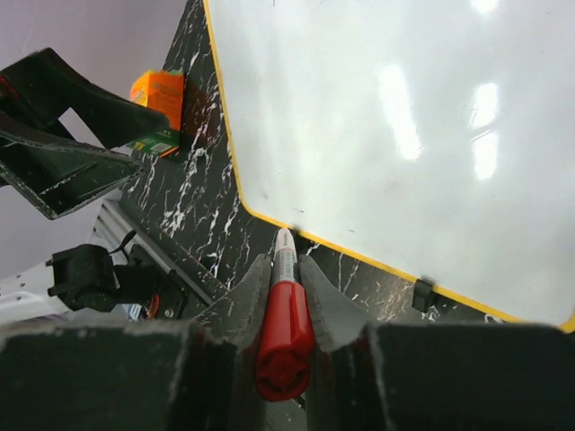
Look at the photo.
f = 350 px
### How distant is pixel (454,107) from pixel (401,356)? Measure in centimetres. Leave out the unit.
22.2

### What's the camera's distance to pixel (392,50)? Measure in centimetres. Leave out the unit.
23.0

### Say the depth of pixel (66,295). Measure in centimetres. Leave out the unit.
46.4

### Can you measure pixel (340,277) to pixel (11,259)? Measure in centimetres. Leave out the unit.
72.2

### Please tell me whether pixel (454,107) or pixel (340,277) is farther from the camera.
pixel (340,277)

### what is distance of pixel (401,356) to the camera
Measure in centimetres. Leave out the unit.
3.2

### Is it pixel (525,233) or pixel (11,259) that's farther from the camera?
pixel (11,259)

